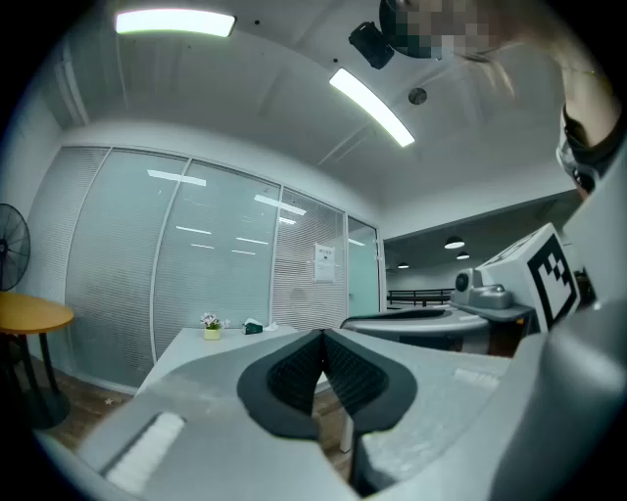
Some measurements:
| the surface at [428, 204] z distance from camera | 1.92 m. |
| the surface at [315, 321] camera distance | 1.60 m. |
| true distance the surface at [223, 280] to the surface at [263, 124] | 2.05 m. |
